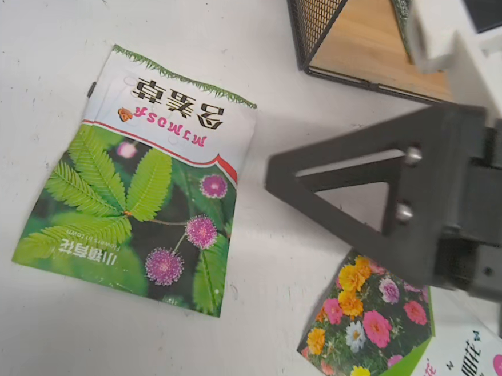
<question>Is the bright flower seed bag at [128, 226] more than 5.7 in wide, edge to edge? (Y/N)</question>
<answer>N</answer>
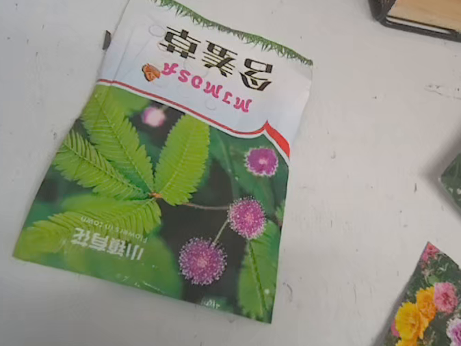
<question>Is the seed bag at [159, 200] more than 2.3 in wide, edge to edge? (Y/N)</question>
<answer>Y</answer>
